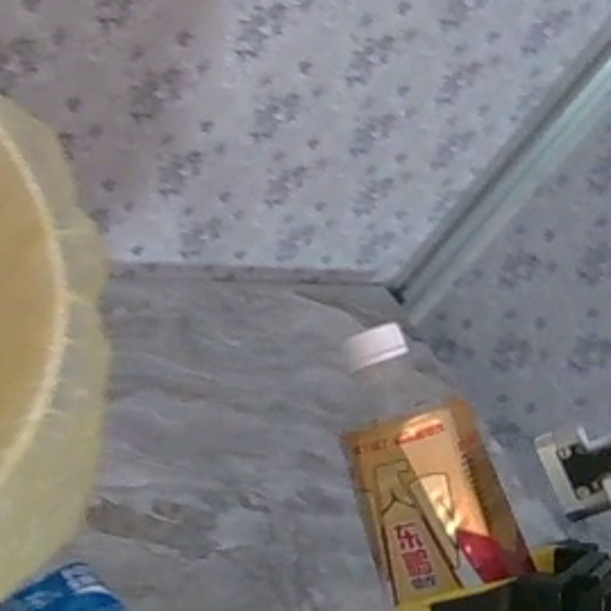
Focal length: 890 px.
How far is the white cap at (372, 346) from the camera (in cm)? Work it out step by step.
Actual span: about 2.9 cm
Edges: (347, 355), (403, 336)
Apparent span = sqrt((403 - 347)^2 + (355 - 336)^2) = 59 px
Distance from the camera = focal length * actual span / apparent span = 890 * 2.9 / 59 = 43.7 cm
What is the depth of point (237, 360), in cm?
75.2
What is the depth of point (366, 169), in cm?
81.2
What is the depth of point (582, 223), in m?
0.853
